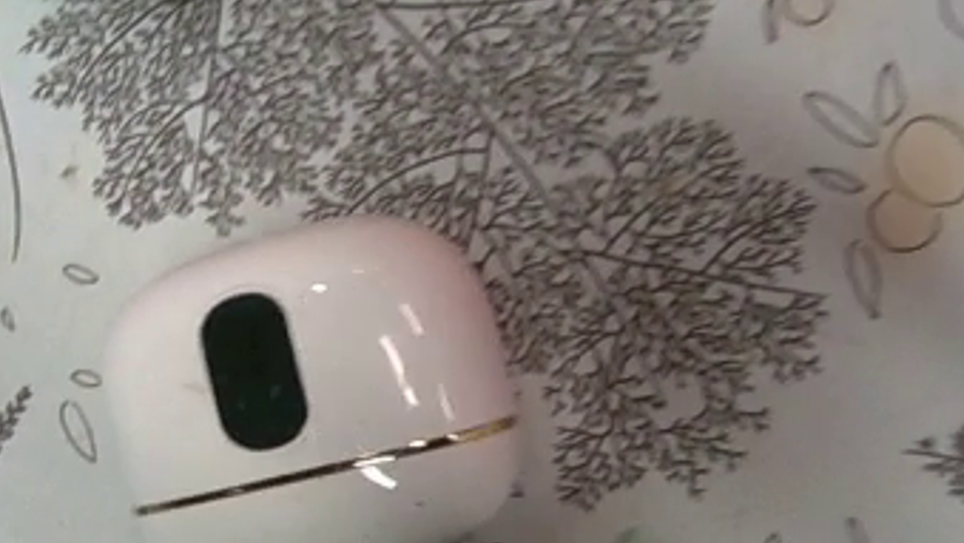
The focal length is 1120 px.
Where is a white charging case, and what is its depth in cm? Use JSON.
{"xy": [308, 385], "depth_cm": 13.1}
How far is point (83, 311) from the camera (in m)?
0.166
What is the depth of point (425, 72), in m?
0.148
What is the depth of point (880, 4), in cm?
13.2
